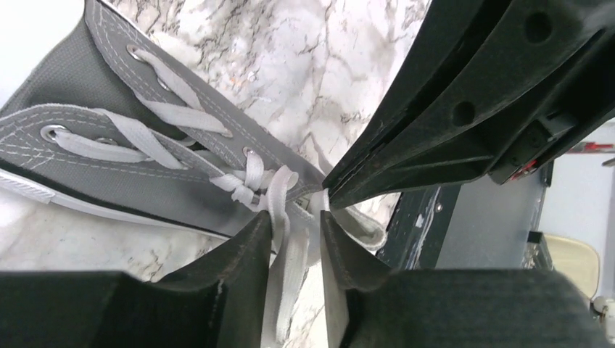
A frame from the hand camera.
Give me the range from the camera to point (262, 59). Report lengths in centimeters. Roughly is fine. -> 23 centimeters
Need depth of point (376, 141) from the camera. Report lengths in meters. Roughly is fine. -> 0.14 meters
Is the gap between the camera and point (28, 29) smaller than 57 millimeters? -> Nope
